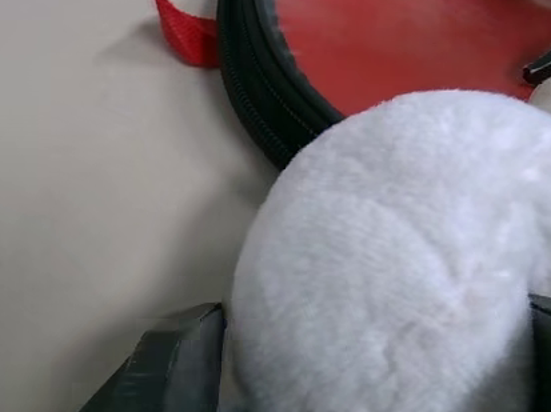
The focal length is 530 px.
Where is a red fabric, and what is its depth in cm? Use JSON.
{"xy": [192, 35], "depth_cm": 17.3}
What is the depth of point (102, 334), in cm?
12.1
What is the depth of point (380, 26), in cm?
17.8
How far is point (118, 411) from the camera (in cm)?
6.6
